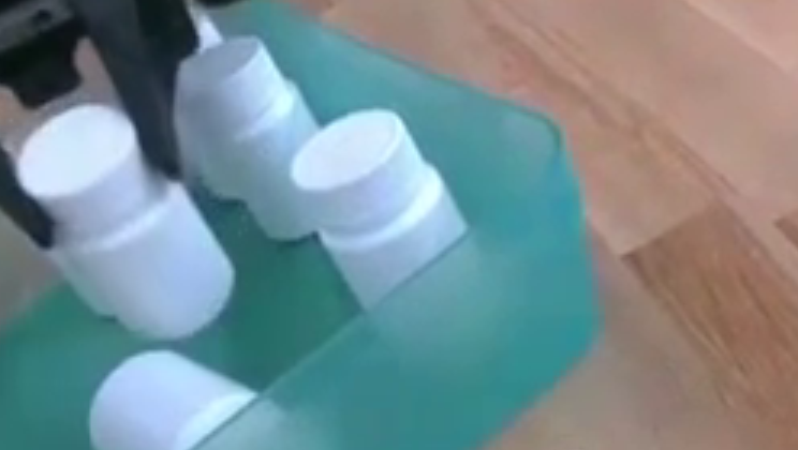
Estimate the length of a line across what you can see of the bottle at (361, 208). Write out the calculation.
Real size ≈ 3.6 cm
Endpoints: (322, 235), (425, 164)
Size in the image = √((425 − 322)² + (235 − 164)²) = 125 px
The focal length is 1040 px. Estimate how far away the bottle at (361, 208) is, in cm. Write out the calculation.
Distance from the camera = focal length × real size ÷ size in the image = 1040 × 3.6 ÷ 125 = 30.0 cm
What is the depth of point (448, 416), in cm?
27.7
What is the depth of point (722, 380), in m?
0.279
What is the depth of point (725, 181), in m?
0.338
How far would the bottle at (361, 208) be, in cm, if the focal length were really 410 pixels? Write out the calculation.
Distance from the camera = focal length × real size ÷ size in the image = 410 × 3.6 ÷ 125 = 11.8 cm
